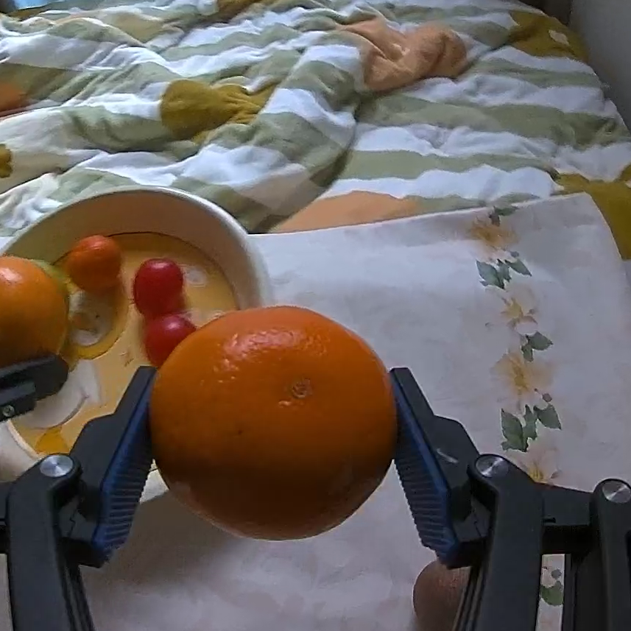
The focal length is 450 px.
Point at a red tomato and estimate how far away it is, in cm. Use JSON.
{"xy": [157, 280], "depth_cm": 24.5}
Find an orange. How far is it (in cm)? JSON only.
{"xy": [271, 406], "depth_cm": 8.2}
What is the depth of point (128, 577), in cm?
17.9
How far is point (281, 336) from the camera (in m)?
0.09
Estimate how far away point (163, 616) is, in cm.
16.6
